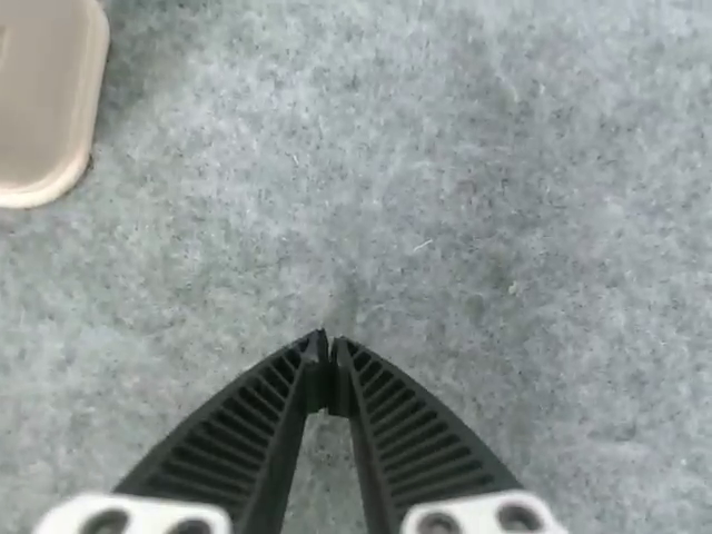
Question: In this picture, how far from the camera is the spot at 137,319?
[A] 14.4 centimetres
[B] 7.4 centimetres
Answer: A

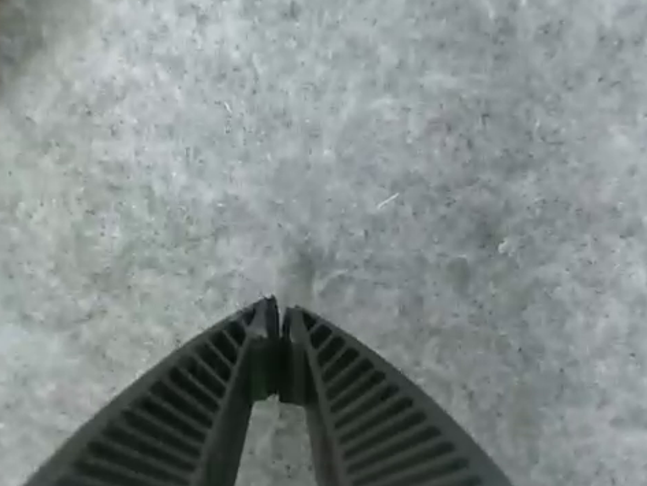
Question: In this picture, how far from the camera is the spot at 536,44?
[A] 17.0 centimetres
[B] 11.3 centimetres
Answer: A

